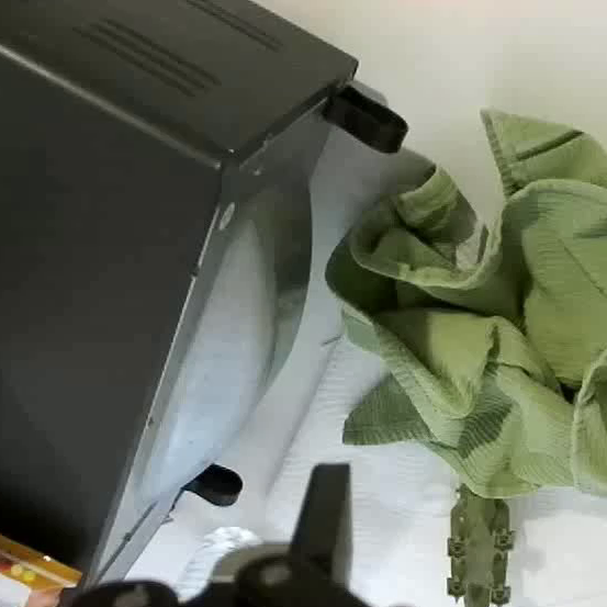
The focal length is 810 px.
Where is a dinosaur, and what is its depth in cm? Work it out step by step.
Location: (480, 554)
Opposite edges: (450, 560), (507, 564)
Span in pixels = sqrt((507 - 450)^2 + (564 - 560)^2) = 57 px
True span: about 4.4 cm
Distance from the camera = focal length * true span / span in pixels = 810 * 4.4 / 57 = 62.5 cm
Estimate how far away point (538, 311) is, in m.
0.491
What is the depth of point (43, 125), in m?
0.297
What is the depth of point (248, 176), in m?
0.327
